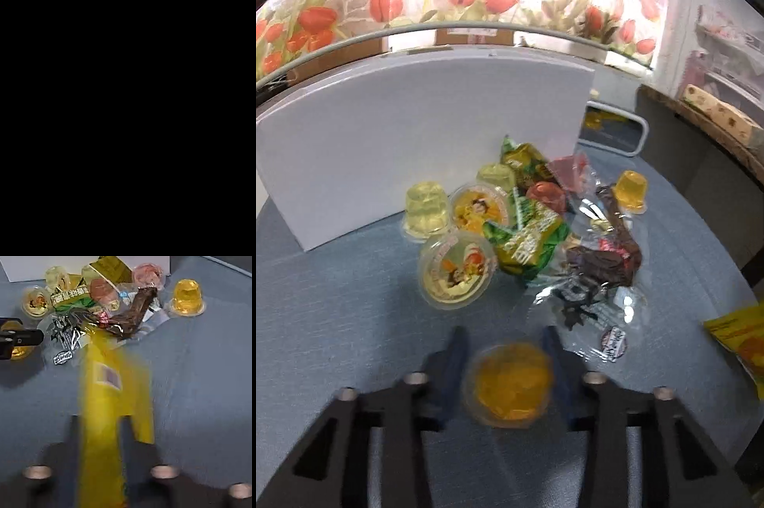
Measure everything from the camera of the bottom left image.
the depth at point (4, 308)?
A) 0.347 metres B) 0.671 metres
A
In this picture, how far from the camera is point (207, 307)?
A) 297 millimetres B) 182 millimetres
A
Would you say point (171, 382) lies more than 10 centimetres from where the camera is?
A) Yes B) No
A
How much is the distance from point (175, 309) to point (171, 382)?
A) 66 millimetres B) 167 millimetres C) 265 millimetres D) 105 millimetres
D
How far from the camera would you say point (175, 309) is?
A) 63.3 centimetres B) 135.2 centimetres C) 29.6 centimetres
C
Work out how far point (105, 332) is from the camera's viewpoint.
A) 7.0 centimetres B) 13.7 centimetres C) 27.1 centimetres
C
